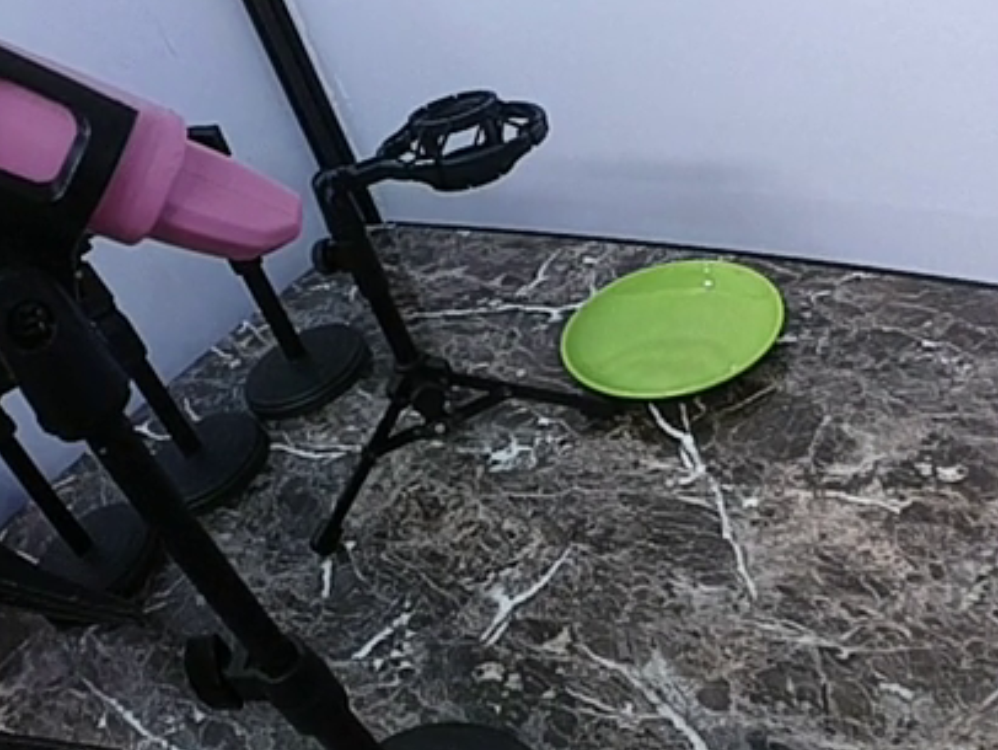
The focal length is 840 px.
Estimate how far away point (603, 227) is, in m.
0.729
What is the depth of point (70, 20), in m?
0.701
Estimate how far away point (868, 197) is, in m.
0.526
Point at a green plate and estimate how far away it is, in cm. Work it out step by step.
Pixel: (677, 328)
Edge pixels: (565, 365), (778, 295)
Size in pixels = sqrt((778 - 565)**2 + (365 - 295)**2) = 224 px
True size ~ 15.0 cm
Depth = focal length * true size / size in pixels = 840 * 15.0 / 224 = 56.2 cm
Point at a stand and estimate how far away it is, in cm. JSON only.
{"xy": [426, 384], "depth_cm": 51.0}
